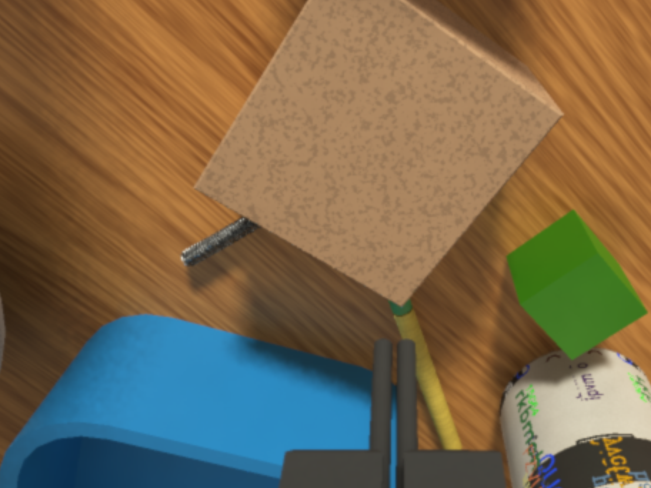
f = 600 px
(1) Where along the depth axis is the cube at (573, 286), counting from the camera? Answer in centimetres.
Solution: 22.7
(2) Where along the depth axis is the bolt at (219, 241), counting from the camera? Answer in centimetres.
Solution: 24.8
(3) Where along the depth axis is the box at (379, 129), counting from the camera? Answer in centimetres.
Solution: 17.5
(4) Where along the depth axis is the pen at (427, 375), counting from the camera? Answer in centimetres.
Solution: 27.8
(5) Where along the depth axis is the can at (594, 443), counting from the camera? Answer in centimetres.
Solution: 22.9
